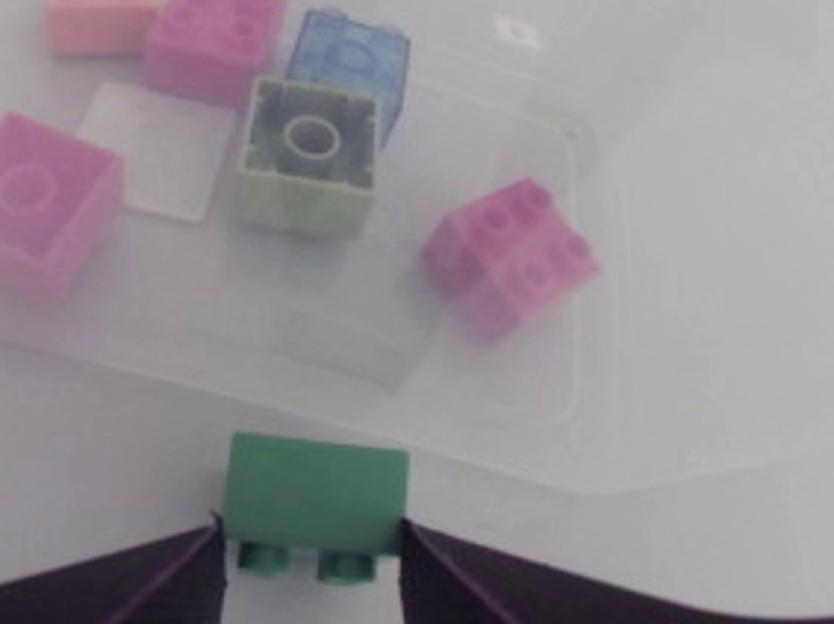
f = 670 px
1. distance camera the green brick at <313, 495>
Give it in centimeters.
around 11.2 cm
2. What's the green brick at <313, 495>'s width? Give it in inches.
around 0.8 in
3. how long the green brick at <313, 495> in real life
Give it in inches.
around 1.2 in
